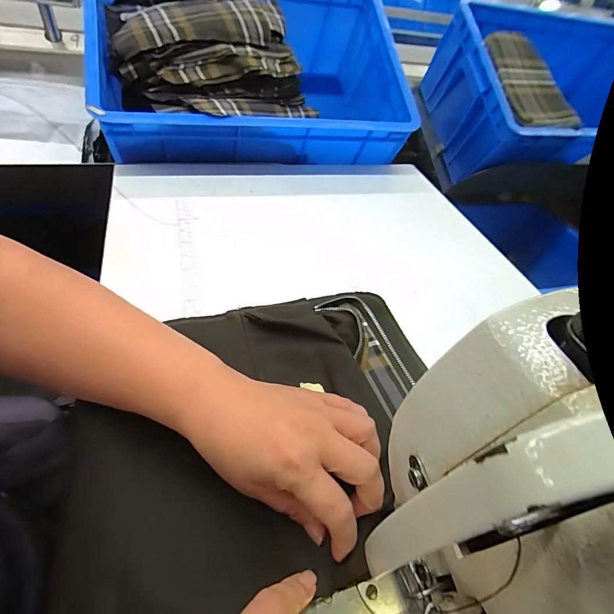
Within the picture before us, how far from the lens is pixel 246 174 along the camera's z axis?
1.905ft

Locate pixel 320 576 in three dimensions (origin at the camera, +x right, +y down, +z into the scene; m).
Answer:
(0.008, 0.172, 0.222)

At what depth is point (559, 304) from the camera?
0.301 feet

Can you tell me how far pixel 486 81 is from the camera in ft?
2.390

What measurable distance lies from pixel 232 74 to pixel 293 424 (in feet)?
1.863

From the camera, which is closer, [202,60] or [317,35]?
[202,60]

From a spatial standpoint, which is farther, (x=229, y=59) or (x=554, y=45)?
(x=554, y=45)

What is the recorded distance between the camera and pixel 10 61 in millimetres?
713

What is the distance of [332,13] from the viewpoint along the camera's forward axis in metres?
0.734

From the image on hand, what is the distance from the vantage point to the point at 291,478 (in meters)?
0.212

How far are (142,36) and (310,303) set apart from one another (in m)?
0.482

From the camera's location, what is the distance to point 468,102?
794mm

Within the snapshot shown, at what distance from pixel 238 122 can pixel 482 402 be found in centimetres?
55.1

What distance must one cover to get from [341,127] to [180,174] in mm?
277

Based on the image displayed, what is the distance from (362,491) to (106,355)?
7.87 inches

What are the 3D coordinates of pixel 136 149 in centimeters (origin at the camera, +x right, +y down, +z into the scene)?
(-26.2, -24.1, 53.4)

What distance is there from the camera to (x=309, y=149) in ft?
2.030

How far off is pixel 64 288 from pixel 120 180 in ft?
1.041

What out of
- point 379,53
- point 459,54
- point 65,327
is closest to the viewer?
point 65,327

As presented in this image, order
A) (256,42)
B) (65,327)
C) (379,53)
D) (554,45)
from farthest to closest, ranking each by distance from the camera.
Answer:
(554,45), (379,53), (256,42), (65,327)

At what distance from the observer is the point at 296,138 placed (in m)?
0.588

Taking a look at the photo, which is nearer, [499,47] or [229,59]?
[229,59]

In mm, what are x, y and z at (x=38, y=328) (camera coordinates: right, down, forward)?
(-193, 15, 250)
